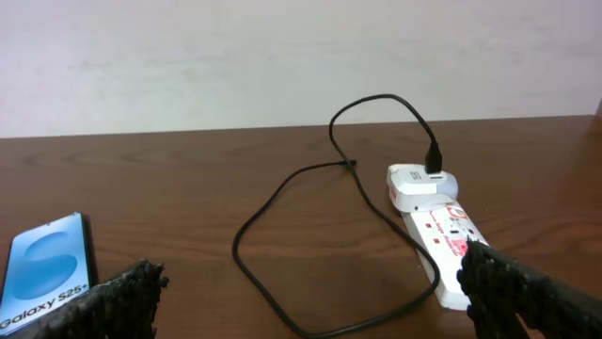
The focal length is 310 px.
<question>Turning the picture a quarter turn clockwise, is the phone at 51,266 then below or above the white adapter at 423,192?</question>
<answer>Above.</answer>
<question>If this photo were mirrored horizontally, would the white adapter at 423,192 appear to the left or right of the phone at 51,266?</question>
<answer>Left.</answer>
